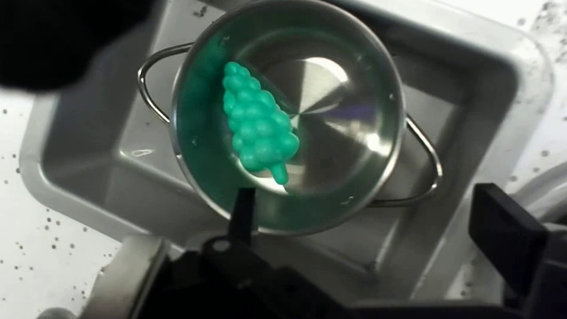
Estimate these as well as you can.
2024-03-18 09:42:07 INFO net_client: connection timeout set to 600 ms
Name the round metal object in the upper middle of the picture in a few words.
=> A metal pot
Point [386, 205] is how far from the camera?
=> around 0.23 m
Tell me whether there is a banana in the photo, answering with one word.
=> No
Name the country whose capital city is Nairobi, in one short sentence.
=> Nairobi is the capital of Kenya.
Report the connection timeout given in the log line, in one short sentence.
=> The connection timeout is set to 600 ms.
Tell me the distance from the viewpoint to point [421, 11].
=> around 0.21 m
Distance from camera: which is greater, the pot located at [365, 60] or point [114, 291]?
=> the pot located at [365, 60]
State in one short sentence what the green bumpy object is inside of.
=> The green bumpy object is inside the metal pot.
